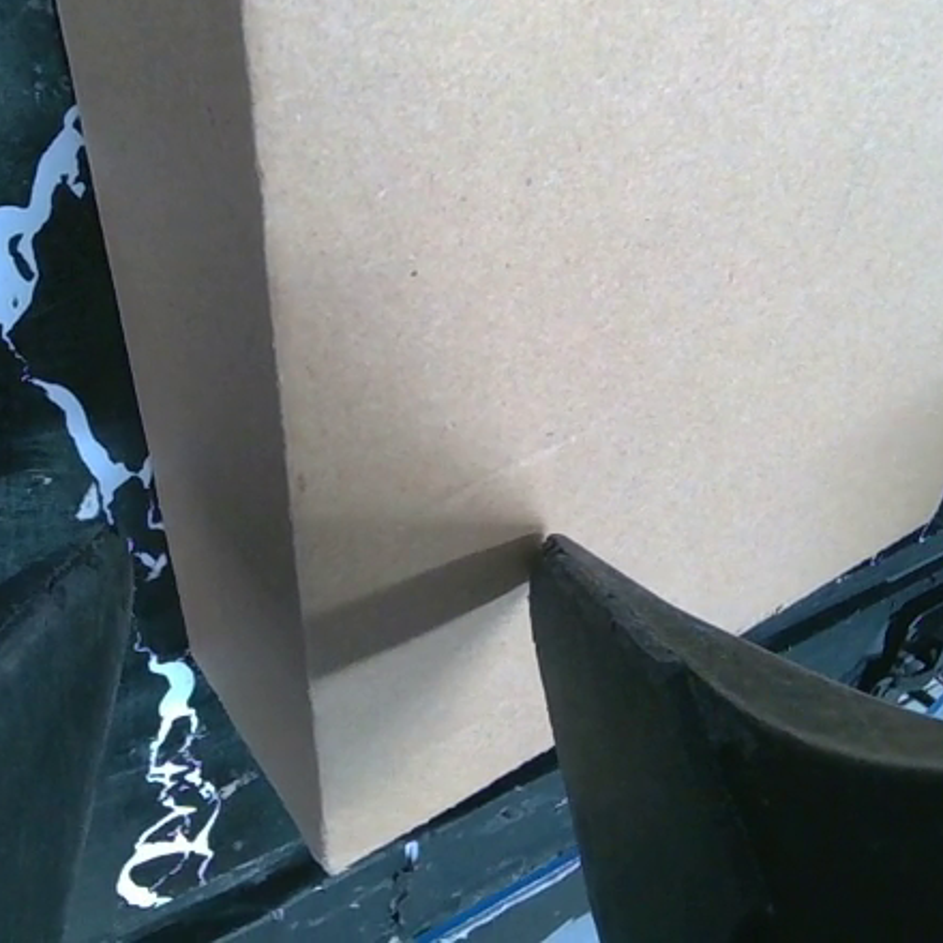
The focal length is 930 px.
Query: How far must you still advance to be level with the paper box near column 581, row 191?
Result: 1.3 cm
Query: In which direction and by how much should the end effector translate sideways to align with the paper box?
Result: Right 3.2 cm
